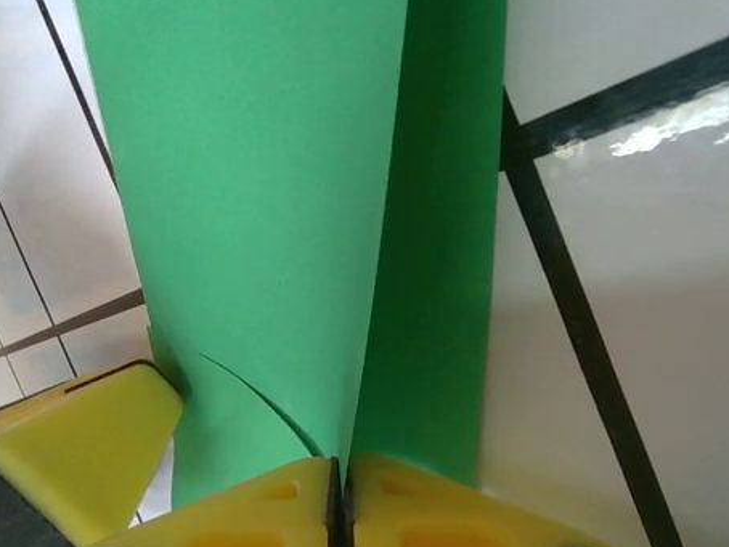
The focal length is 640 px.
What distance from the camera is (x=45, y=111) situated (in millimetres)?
158

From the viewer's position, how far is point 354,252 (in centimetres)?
9.3

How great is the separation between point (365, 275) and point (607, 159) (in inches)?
1.57

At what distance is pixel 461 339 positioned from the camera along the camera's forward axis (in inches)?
3.35

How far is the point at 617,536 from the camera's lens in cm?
8.0

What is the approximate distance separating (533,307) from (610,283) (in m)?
0.010

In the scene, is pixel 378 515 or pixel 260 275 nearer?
pixel 378 515

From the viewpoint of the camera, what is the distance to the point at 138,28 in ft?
0.362

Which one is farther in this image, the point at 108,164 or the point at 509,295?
the point at 108,164

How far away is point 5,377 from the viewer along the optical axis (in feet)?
1.038

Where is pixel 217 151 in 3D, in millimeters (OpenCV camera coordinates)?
(-26, -21, 108)

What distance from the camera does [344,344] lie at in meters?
0.103

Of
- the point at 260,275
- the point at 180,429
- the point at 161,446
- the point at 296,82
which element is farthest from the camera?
the point at 180,429

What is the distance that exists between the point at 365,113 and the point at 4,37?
13.1 cm

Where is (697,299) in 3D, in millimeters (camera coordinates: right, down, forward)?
(32, 2, 63)

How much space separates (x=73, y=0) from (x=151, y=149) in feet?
0.123

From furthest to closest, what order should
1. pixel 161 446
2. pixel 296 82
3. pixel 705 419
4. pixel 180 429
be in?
pixel 180 429, pixel 161 446, pixel 296 82, pixel 705 419

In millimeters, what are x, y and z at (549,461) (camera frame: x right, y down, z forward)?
(24, 24, 84)

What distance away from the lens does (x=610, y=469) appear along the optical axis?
0.077m

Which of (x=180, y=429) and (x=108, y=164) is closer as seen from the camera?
(x=108, y=164)

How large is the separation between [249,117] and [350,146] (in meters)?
0.022

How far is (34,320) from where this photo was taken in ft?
0.774

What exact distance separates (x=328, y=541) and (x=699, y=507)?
4.0cm
